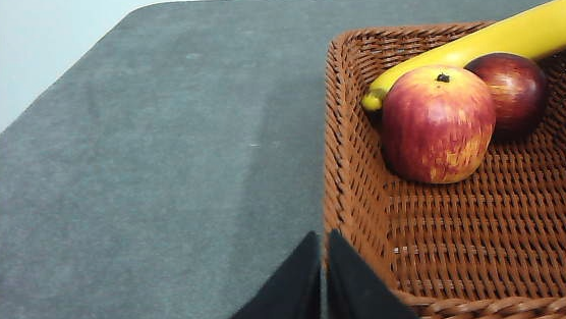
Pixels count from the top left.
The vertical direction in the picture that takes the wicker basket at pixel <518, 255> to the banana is up.
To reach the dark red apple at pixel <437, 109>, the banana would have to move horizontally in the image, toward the left.
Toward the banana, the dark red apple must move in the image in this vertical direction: up.
